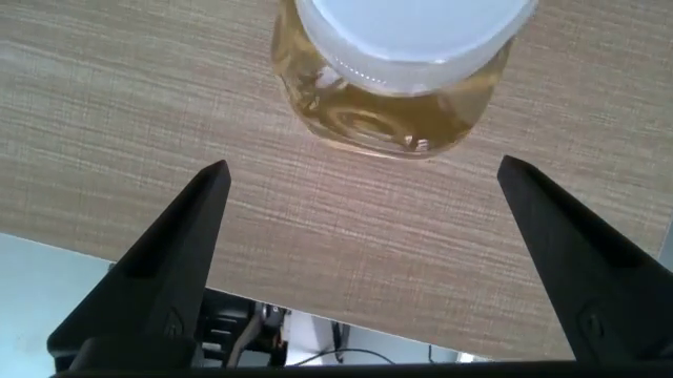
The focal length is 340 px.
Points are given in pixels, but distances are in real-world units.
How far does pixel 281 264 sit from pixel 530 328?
176mm

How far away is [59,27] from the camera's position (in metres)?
0.23

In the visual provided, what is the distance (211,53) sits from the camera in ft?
0.75

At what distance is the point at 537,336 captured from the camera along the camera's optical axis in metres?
0.23

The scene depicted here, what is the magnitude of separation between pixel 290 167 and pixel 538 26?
0.593ft

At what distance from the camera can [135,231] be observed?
24.3 cm

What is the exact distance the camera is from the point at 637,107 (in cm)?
21.2

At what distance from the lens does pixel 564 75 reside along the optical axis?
0.21 m

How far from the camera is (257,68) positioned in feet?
0.75

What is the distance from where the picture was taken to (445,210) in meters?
0.23

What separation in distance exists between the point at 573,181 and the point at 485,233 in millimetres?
65

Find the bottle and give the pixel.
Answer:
[389, 72]

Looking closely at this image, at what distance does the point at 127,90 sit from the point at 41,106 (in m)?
0.07

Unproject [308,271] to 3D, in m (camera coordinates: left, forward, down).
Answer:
(0.020, 0.239, 0.059)

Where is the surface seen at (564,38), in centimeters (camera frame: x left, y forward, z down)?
(-14.2, 21.3, -9.3)
